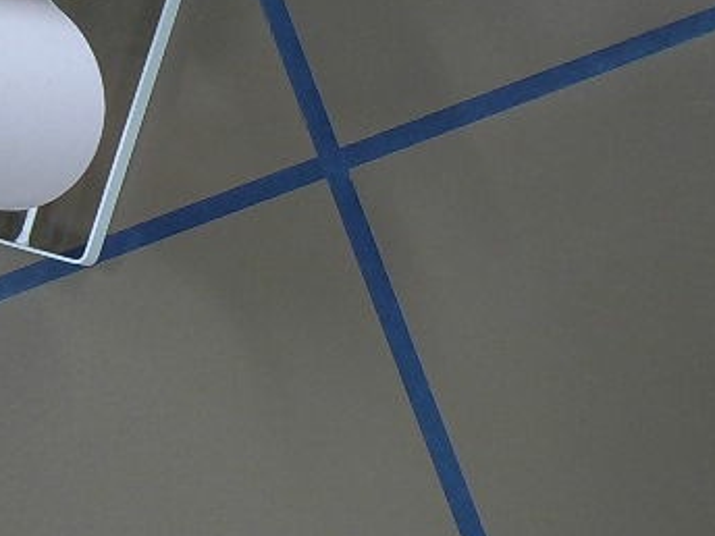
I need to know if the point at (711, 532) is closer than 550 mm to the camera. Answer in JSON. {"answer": true}
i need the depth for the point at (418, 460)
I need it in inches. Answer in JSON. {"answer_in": 15.8}
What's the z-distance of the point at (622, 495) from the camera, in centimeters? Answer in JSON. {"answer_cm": 39.5}
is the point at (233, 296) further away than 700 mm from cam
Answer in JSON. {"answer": false}
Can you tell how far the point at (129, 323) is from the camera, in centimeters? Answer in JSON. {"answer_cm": 41.2}
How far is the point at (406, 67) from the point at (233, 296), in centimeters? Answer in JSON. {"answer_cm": 12.2}
